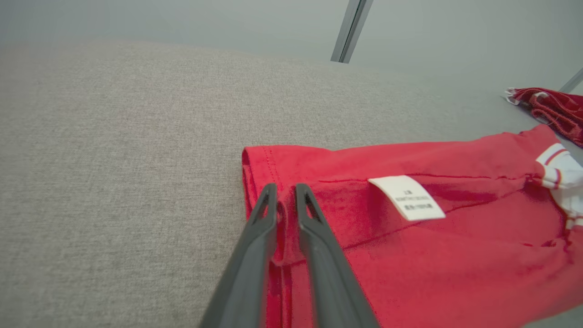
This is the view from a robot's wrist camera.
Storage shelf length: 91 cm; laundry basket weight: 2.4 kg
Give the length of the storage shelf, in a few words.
91 cm
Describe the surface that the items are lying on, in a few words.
A flat, plain grey surface
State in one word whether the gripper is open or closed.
Open
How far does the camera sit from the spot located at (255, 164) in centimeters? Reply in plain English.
In this image, the depth of the spot located at (255, 164) is roughly 15.0 centimetres.
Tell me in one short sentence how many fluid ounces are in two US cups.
Two US cups contain 16 US fluid ounces.
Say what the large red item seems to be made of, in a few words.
Soft woven or knitted fabric
